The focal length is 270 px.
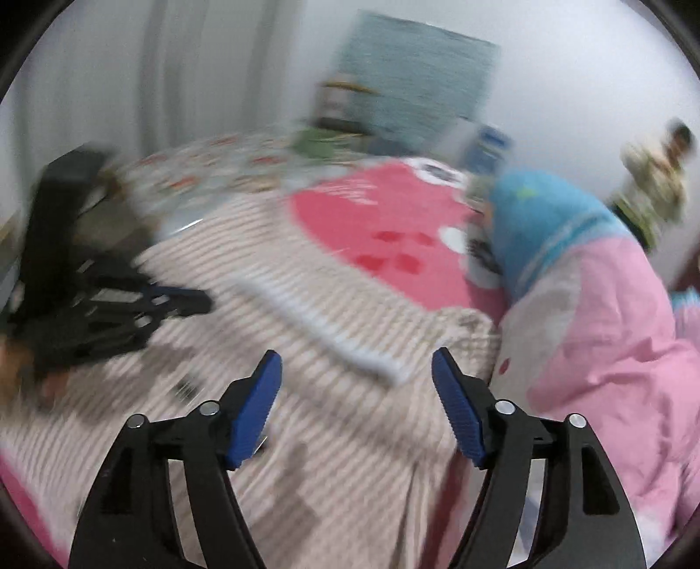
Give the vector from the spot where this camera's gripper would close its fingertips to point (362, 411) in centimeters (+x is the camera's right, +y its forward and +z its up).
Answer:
(0.3, 9.3, -7.5)

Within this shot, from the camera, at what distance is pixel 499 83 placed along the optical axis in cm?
138.5

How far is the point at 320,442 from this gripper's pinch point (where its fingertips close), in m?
0.13

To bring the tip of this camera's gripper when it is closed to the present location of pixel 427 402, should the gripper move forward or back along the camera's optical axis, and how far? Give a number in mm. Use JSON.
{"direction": "forward", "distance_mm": 106}

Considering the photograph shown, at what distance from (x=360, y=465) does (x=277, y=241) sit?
0.31m

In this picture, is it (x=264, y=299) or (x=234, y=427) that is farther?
(x=264, y=299)

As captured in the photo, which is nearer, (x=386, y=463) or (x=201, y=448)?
(x=201, y=448)

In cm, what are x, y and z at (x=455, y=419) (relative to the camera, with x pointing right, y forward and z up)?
(3.5, 8.5, -4.8)

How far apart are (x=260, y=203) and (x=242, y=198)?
3.9cm

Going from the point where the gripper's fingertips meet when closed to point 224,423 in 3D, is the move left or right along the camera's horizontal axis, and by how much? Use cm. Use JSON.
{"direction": "left", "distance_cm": 4.2}

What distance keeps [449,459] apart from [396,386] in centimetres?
9.2

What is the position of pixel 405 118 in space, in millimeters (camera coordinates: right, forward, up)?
(389, 1875, 1379)

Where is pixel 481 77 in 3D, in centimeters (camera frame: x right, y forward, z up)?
(94.8, 142.6, 159.7)

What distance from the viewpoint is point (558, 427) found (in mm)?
60

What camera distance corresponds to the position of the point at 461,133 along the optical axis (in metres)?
1.77

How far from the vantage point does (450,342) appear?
30.4cm

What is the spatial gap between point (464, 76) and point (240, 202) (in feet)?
6.86

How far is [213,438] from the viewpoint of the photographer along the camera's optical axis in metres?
0.06

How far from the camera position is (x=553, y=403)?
0.506 ft

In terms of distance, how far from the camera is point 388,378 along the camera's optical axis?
0.23 meters

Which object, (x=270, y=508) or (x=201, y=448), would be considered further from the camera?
(x=270, y=508)

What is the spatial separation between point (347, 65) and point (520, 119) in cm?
147.1

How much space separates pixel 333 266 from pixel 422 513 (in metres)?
0.31

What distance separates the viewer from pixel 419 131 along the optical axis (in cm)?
190.1

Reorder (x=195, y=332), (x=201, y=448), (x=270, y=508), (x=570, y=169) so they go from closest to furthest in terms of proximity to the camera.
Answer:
(x=201, y=448)
(x=270, y=508)
(x=195, y=332)
(x=570, y=169)

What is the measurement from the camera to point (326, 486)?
177 millimetres

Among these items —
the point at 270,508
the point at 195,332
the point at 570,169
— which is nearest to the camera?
the point at 270,508
